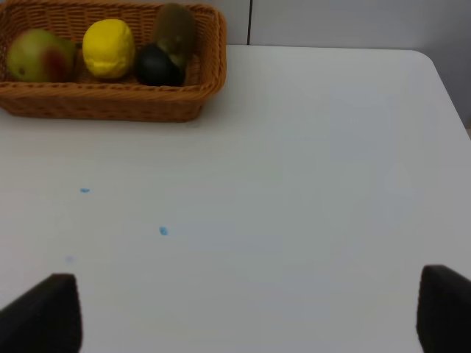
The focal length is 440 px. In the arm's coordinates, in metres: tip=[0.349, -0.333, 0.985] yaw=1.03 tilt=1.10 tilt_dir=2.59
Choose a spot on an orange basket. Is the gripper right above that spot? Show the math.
Orange basket: pixel (110, 98)
Where the gripper would land: below the image
Error right in the image ≈ -0.135 m
Error up in the image ≈ 0.330 m
Image right, in the arm's axes = (cos(yaw), sin(yaw)) = (cos(1.03), sin(1.03)) = (0.515, 0.857)
Image up, in the arm's axes = (-sin(yaw), cos(yaw)) = (-0.857, 0.515)
Move = error right * image right + error up * image up = -0.135 * (0.515, 0.857) + 0.330 * (-0.857, 0.515) = (-0.352, 0.054) m
Goal = tip + move = (0.349, -0.333) + (-0.352, 0.054) = (-0.003, -0.279) m
Distance to move = sqrt((-0.352)^2 + 0.054^2) = 0.356 m
Lined up (within 0.02 m)? 0.356 >= 0.02, so no
